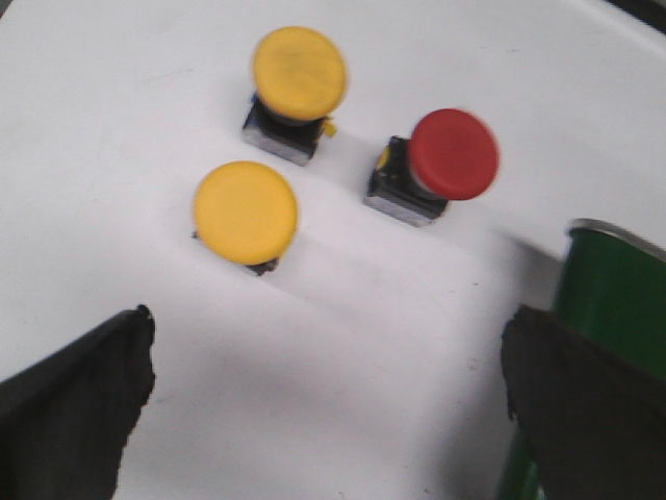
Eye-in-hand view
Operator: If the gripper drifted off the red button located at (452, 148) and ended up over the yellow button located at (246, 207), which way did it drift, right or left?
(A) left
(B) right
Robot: A
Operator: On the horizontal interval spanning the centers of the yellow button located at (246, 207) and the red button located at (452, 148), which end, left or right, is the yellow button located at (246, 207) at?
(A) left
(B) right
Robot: A
